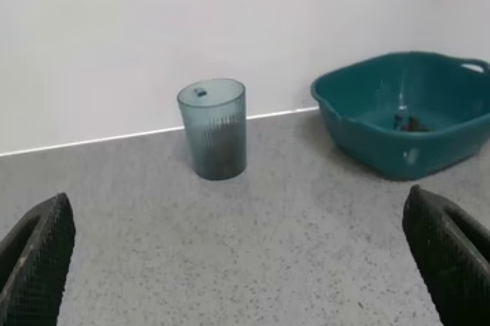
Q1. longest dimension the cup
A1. 130 mm

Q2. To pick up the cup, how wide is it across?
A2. 75 mm

